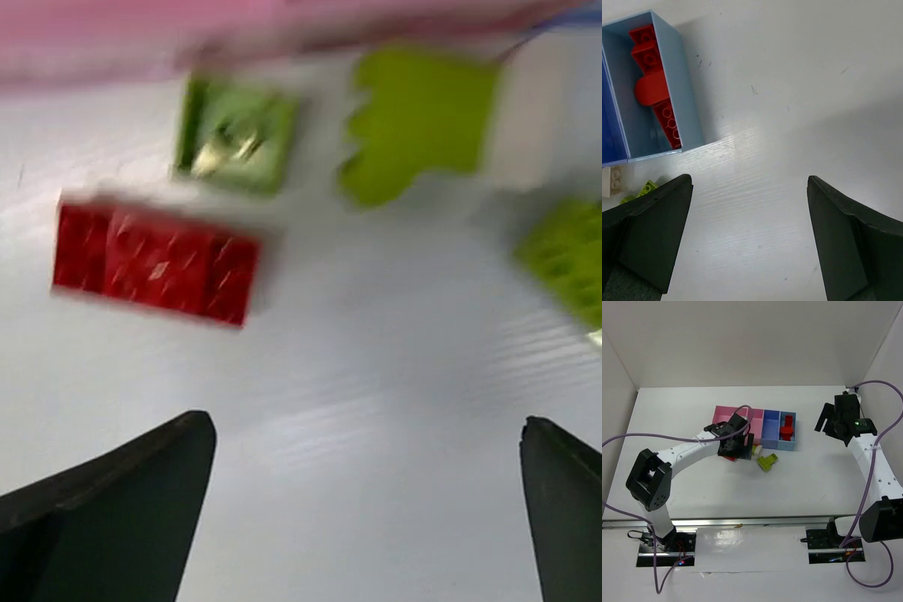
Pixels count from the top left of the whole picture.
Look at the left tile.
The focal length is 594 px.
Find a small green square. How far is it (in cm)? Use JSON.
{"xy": [237, 134], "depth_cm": 18.1}
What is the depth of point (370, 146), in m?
0.177
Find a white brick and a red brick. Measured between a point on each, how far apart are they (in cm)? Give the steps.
White brick: at (532, 116), depth ≈ 17.9 cm
Red brick: at (155, 262), depth ≈ 19.2 cm
Gap across the image ≈ 12.7 cm
Depth gap = 19.2 - 17.9 = 1.3 cm
Total distance = √(gap across the image² + depth gap²) = √(12.7² + 1.3²) = 12.8 cm
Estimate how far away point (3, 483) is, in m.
0.234
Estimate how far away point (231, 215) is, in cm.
20.8
